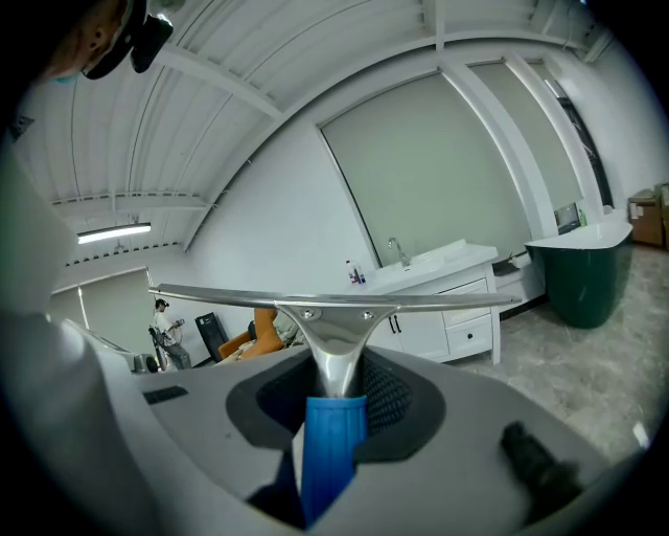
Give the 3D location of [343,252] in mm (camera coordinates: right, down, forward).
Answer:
(79, -142, 1522)

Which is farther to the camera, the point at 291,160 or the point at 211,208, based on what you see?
the point at 211,208

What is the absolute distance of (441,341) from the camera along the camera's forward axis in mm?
837

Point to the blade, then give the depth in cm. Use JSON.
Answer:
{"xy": [336, 305], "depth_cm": 11.2}

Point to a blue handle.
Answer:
[333,441]

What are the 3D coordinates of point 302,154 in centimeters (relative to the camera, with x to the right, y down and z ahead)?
(-36.0, -124.8, 150.6)

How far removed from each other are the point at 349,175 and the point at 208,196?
237.1 cm

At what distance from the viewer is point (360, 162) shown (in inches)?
56.33

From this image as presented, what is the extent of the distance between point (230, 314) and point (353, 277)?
2.789m

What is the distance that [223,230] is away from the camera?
2.317m

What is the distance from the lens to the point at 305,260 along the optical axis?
1720 mm

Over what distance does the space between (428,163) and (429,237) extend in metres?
0.691

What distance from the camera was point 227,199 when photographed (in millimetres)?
2146

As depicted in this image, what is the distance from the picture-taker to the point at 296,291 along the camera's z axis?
186.4 cm

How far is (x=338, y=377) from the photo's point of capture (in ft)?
0.262

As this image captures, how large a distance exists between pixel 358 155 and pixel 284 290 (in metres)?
1.771

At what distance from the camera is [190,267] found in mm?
3108

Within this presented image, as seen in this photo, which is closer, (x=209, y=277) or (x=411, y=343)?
(x=411, y=343)

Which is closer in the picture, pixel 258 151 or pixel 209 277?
pixel 258 151
